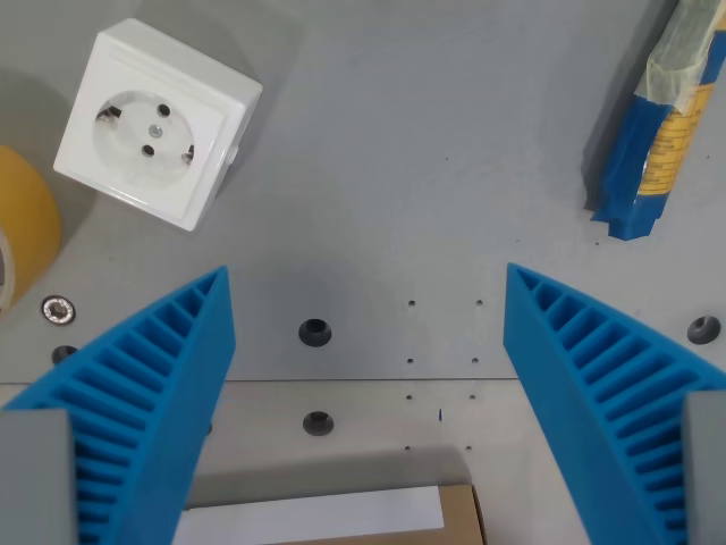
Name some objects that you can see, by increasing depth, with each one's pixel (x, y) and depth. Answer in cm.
1. white power socket: [157, 124], 29.2 cm
2. blue taped tube: [644, 161], 29.8 cm
3. yellow tape roll: [30, 217], 31.6 cm
4. metal screw: [56, 309], 36.8 cm
5. cardboard box: [447, 514], 39.7 cm

